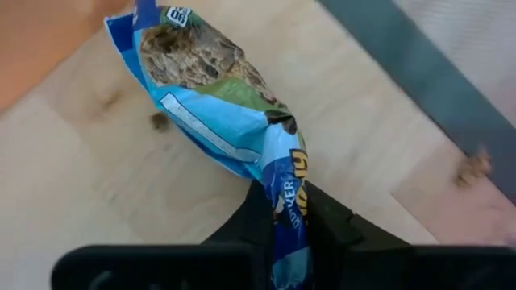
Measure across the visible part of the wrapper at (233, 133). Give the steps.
True size ~ 3.4 cm
Endpoints: (206, 152), (280, 103)
Apparent size = sqrt((280 - 206)**2 + (152 - 103)**2) = 89 px
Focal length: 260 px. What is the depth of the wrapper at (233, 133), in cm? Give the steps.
Distance = focal length * true size / apparent size = 260 * 3.4 / 89 = 9.9 cm
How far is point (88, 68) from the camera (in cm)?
11.1
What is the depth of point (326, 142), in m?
0.114
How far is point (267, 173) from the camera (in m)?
0.086
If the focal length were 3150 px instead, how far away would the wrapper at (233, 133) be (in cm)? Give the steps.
Distance = focal length * true size / apparent size = 3150 * 3.4 / 89 = 120.3 cm
